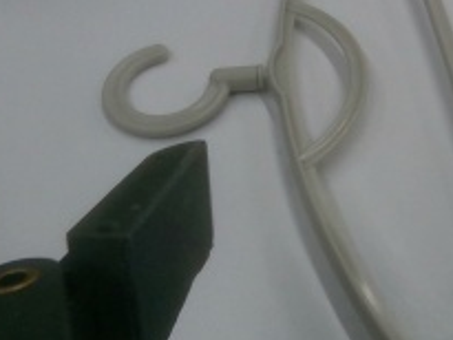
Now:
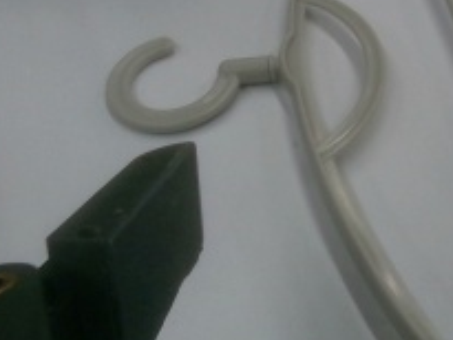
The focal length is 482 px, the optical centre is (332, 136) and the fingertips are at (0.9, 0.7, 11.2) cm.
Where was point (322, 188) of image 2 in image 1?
[303, 195]
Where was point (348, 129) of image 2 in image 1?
[330, 137]
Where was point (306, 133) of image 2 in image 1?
[290, 141]
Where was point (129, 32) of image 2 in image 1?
[124, 38]
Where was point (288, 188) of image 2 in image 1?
[272, 193]
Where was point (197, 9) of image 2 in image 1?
[191, 17]
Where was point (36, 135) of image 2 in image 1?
[35, 137]
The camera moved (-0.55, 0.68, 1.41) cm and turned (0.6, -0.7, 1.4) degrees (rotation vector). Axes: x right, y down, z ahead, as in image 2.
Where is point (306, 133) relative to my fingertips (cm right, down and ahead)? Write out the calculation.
Same point in image 1: (290, 141)
Lens distortion: small
Without the rotation = (290, 141) rotated by (-0.6, 0.7, -1.4) degrees = (296, 147)
Disparity in y = 147 − 133 = 14 px
Pixels from centre = 147 − 136 = 11 px
Depth = (focal length × move down − pixels from centre × move ahead) / disparity = (482 × 0.68 − 11 × 1.41) / 14 = (327.76 − 15.51) / 14 = 312.25 / 14 = 22.3 cm
Right of the camera = (x − centre x) × depth / focal length = (306 − 332) × 22.3 / 482 = -1.2 cm
Down from the camera = (y − centre y) × depth / focal length = (133 − 136) × 22.3 / 482 = -0.1 cm
From the fingertips = (right, down, depth) − fingertips = (-1.2, -0.1, 22.3) − (0.9, 0.7, 11.2) = (-2.1, -0.8, 11.1) cm
Between the fingers? no
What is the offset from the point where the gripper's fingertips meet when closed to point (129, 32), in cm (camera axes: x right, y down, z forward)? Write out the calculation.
Same point in image 1: (124, 38)
Lens distortion: small
Without the rotation = (124, 38) rotated by (-0.6, 0.7, -1.4) degrees = (129, 49)
Disparity in y = 49 − 32 = 17 px
Pixels from centre = 49 − 136 = -87 px
Depth = (focal length × move down − pixels from centre × move ahead) / disparity = (482 × 0.68 − (-87) × 1.41) / 17 = (327.76 − (-122.67)) / 17 = 450.43 / 17 = 26.5 cm
Right of the camera = (x − centre x) × depth / focal length = (129 − 332) × 26.5 / 482 = -11.2 cm
Down from the camera = (y − centre y) × depth / focal length = (32 − 136) × 26.5 / 482 = -5.7 cm
From the fingertips = (right, down, depth) − fingertips = (-11.2, -5.7, 26.5) − (0.9, 0.7, 11.2) = (-12.1, -6.4, 15.3) cm
Between the fingers? no
